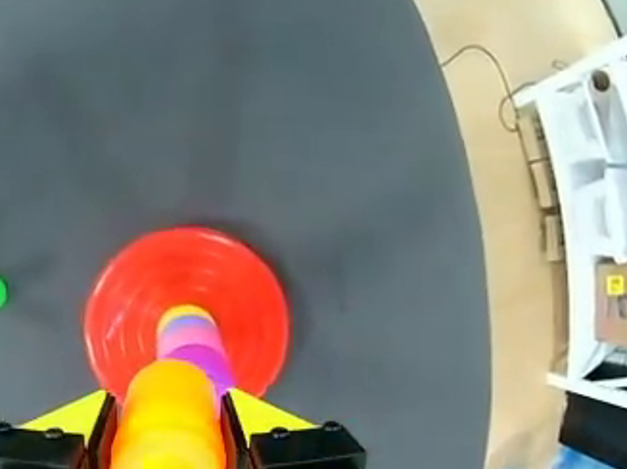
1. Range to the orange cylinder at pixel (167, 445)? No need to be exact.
8 centimetres
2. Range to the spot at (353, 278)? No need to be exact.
37 centimetres
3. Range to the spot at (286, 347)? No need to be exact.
33 centimetres
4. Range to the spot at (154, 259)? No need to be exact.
30 centimetres
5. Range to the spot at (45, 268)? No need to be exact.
29 centimetres
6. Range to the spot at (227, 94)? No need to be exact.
35 centimetres
